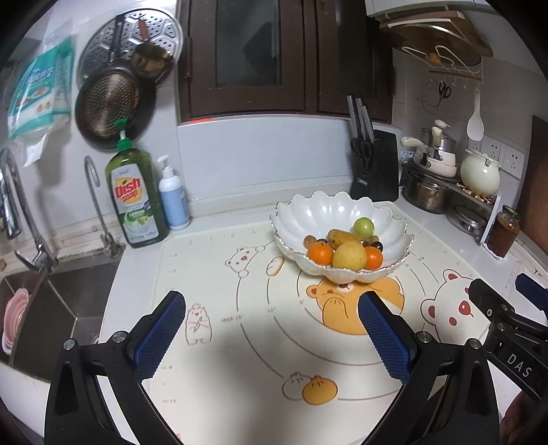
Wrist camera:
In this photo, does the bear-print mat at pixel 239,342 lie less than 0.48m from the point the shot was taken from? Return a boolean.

True

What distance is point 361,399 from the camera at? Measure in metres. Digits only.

0.174

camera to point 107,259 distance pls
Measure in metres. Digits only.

0.415

